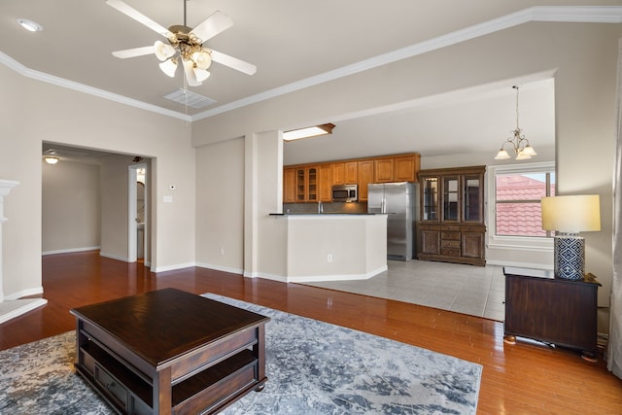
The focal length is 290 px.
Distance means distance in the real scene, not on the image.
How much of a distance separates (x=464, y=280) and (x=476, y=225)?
73.0 inches

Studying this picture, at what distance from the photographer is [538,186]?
589 cm

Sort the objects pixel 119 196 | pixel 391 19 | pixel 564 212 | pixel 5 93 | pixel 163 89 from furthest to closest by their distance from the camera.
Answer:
1. pixel 119 196
2. pixel 163 89
3. pixel 5 93
4. pixel 391 19
5. pixel 564 212

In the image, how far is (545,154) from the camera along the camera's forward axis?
5672 millimetres

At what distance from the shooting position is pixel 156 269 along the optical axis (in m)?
5.29

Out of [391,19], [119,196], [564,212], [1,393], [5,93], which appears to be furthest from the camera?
[119,196]

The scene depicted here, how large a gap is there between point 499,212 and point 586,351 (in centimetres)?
459

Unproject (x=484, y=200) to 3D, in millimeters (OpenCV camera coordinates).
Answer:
(3649, -143, 6074)

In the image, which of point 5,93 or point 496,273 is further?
point 496,273

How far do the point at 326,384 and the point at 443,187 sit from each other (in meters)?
5.51

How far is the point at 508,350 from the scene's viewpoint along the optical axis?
2389mm

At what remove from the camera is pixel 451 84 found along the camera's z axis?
3121mm

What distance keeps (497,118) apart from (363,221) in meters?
3.10

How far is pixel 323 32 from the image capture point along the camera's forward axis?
304 cm

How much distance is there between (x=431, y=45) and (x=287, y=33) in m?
1.59

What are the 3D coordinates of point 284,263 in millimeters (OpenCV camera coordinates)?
(-424, 894, 4578)

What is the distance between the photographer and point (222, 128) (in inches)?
209

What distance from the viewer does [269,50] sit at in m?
3.37

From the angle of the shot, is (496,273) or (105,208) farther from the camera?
(105,208)

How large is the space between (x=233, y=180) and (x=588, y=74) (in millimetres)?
4763

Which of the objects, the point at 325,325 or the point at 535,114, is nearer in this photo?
the point at 325,325

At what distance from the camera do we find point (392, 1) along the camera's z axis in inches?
102

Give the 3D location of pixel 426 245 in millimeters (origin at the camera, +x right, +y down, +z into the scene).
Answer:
(2600, 856, 6520)
